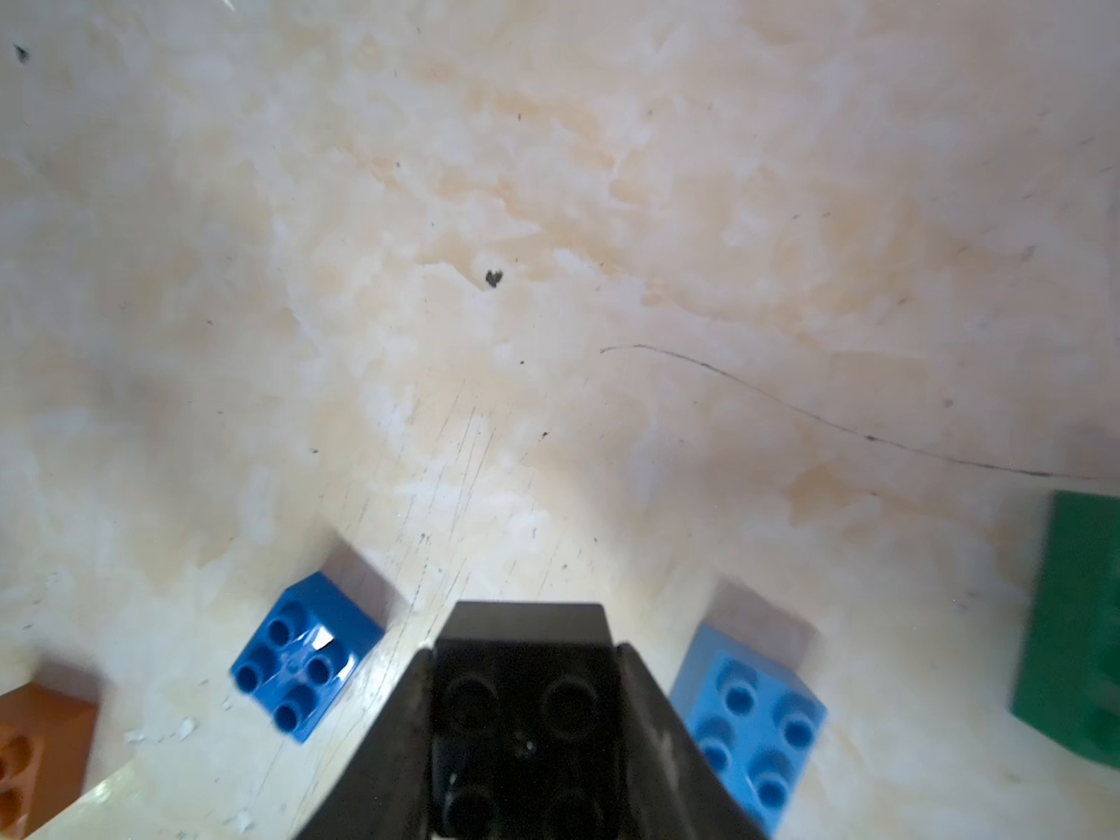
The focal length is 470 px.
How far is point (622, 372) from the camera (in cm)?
15.6
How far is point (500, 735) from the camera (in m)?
0.079
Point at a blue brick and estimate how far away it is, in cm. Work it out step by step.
Location: (316, 637)
Edges: (262, 623), (344, 684)
Apparent size = √((344 - 262)² + (684 - 623)²) = 102 px
Actual size ≈ 3.0 cm
Distance = focal length × actual size / apparent size = 470 × 3.0 / 102 = 13.8 cm
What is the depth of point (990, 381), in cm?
14.4
